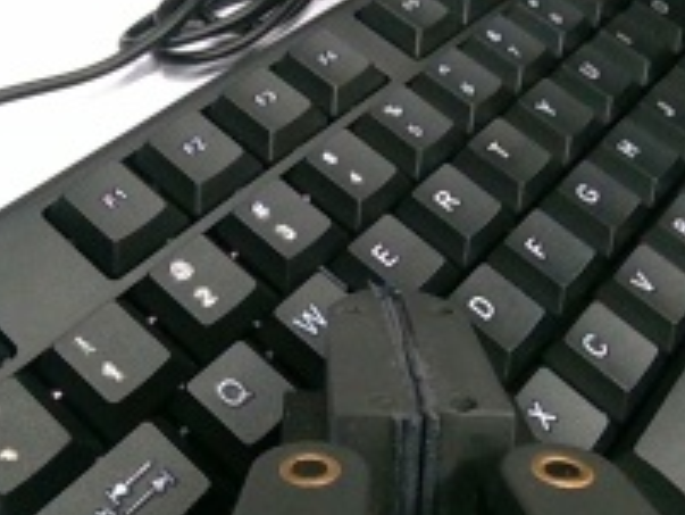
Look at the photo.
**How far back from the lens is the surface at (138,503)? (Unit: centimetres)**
9.8 cm.

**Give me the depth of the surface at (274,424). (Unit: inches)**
4.3 in.

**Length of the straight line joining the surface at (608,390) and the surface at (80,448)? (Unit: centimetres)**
8.5 cm.

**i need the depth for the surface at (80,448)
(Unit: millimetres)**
102 mm.

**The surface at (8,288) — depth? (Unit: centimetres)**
11.7 cm.

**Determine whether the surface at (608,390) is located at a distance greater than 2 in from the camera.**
Yes.

